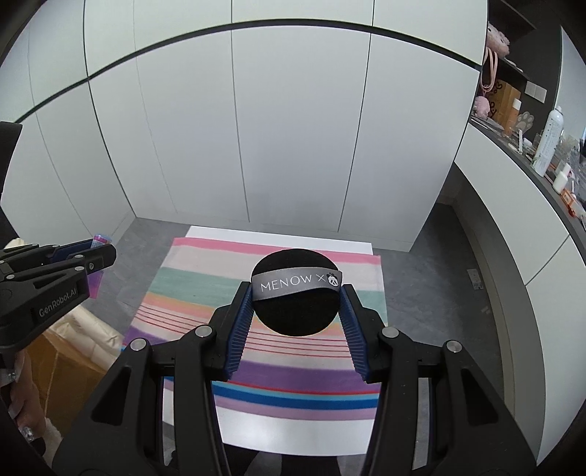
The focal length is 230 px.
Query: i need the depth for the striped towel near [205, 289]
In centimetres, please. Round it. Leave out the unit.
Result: 50
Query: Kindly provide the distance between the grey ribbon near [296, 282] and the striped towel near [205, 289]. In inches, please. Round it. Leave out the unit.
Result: 18
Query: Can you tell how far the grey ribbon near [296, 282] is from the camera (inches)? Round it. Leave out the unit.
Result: 4
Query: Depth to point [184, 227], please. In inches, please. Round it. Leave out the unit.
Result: 50
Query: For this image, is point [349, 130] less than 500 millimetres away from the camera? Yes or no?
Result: No
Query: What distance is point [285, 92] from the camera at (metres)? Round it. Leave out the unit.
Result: 0.68
